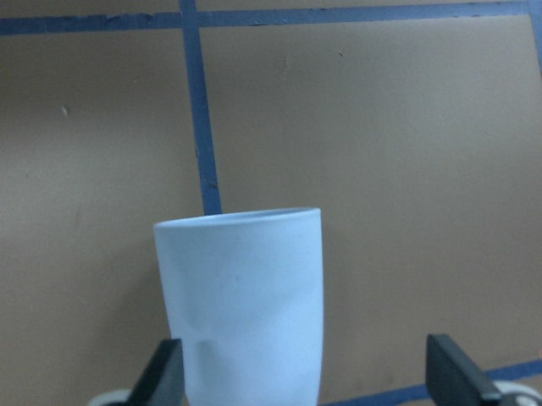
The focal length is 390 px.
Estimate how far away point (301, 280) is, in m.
0.163
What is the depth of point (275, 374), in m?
0.159
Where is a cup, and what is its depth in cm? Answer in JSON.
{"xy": [241, 272], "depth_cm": 15.3}
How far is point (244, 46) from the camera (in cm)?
23.6
